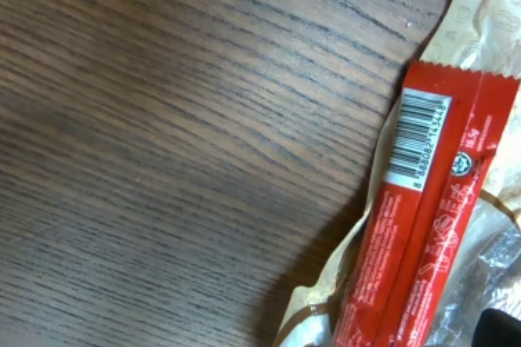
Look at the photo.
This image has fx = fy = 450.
<question>I'm curious how wide the barcode is. Give it in centimetres.</question>
<answer>1.3 centimetres.</answer>
<question>What's the physical length of the barcode in centimetres?</question>
<answer>3.2 centimetres.</answer>
<question>The barcode is how far from the camera in centimetres?</question>
<answer>14.9 centimetres.</answer>
